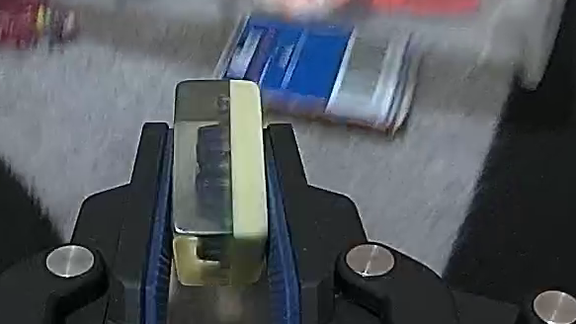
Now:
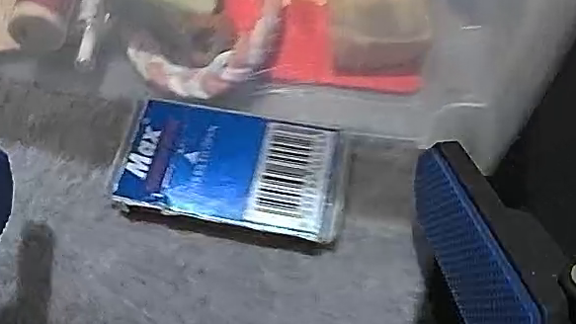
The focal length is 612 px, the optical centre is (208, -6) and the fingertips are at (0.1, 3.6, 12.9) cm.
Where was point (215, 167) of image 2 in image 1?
[303, 68]
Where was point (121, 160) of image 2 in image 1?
[223, 63]
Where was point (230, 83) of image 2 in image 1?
[318, 8]
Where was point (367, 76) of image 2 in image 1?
out of view
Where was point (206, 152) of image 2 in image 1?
[296, 57]
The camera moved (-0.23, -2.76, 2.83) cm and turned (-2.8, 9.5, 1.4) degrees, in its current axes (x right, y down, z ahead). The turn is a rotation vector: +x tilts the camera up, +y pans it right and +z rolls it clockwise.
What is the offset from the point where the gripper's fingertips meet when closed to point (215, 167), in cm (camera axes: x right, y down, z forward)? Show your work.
In image 1: (303, 68)
Lens distortion: small
Without the rotation = (303, 68) rotated by (2.8, -9.5, -1.4) degrees = (202, 36)
Parallax in y = 36 - 167 = -131 px
Pixels from centre = 36 - (-6) = 42 px
Depth = (focal length × move down - pixels from centre × move ahead) / parallax = (612 × (-2.76) - 42 × 2.83) / (-131) = (-1689.12 - 118.86) / (-131) = -1807.98 / (-131) = 13.8 cm
Right of the camera = (x - centre x) × depth / focal length = (215 - 208) × 13.8 / 612 = 0.2 cm
Down from the camera = (y - centre y) × depth / focal length = (167 - (-6)) × 13.8 / 612 = 3.9 cm
From the fingertips = (right, down, depth) - fingertips = (0.2, 3.9, 13.8) - (0.1, 3.6, 12.9) = (0.1, 0.3, 0.9) cm
Would the fingertips close on that exact spot? maybe
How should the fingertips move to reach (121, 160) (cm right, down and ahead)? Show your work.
In image 1: (223, 63)
Lens distortion: small
Without the rotation = (223, 63) rotated by (2.8, -9.5, -1.4) degrees = (122, 34)
Parallax in y = 34 - 160 = -126 px
Pixels from centre = 34 - (-6) = 40 px
Depth = (focal length × move down - pixels from centre × move ahead) / parallax = (612 × (-2.76) - 40 × 2.83) / (-126) = (-1689.12 - 113.2) / (-126) = -1802.32 / (-126) = 14.3 cm
Right of the camera = (x - centre x) × depth / focal length = (121 - 208) × 14.3 / 612 = -2.0 cm
Down from the camera = (y - centre y) × depth / focal length = (160 - (-6)) × 14.3 / 612 = 3.9 cm
From the fingertips = (right, down, depth) - fingertips = (-2.0, 3.9, 14.3) - (0.1, 3.6, 12.9) = (-2.1, 0.3, 1.4) cm
Would the fingertips close on that exact spot? maybe
